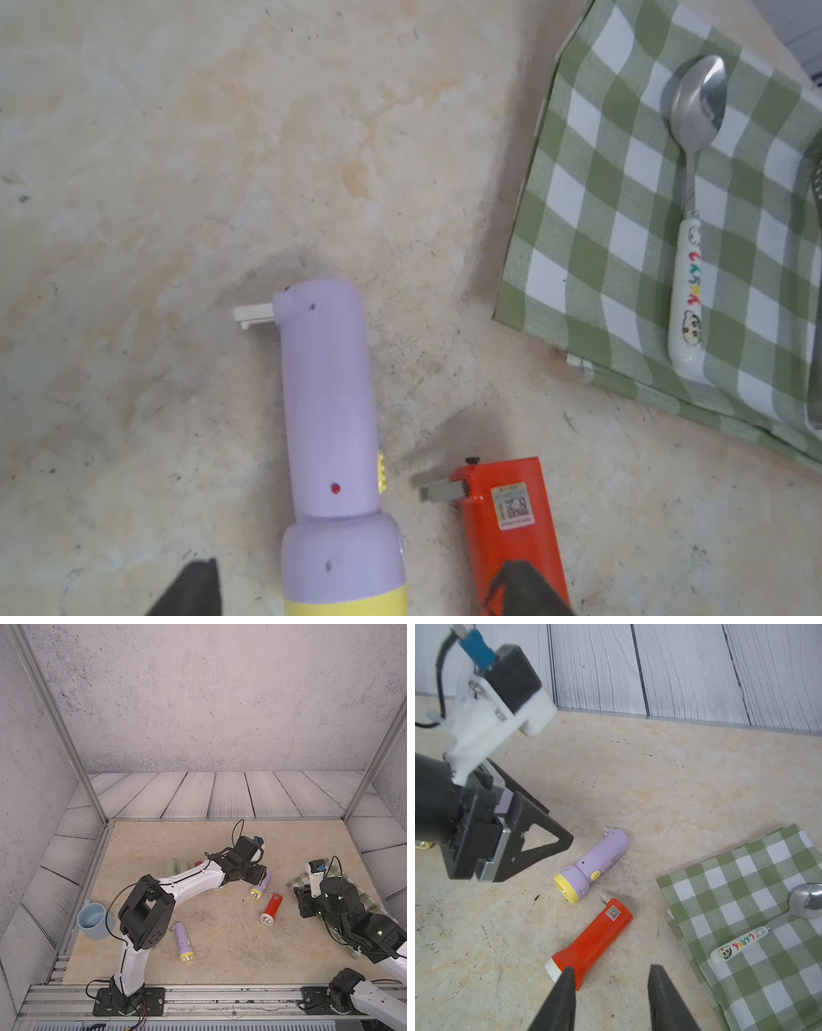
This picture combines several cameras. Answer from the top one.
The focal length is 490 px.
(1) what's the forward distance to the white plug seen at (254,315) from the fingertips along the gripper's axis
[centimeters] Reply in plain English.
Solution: Projected onto the approach axis, the distance from the fingertips to the white plug seen at (254,315) comes to 11.5 cm.
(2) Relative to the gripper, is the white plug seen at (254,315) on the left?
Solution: Yes
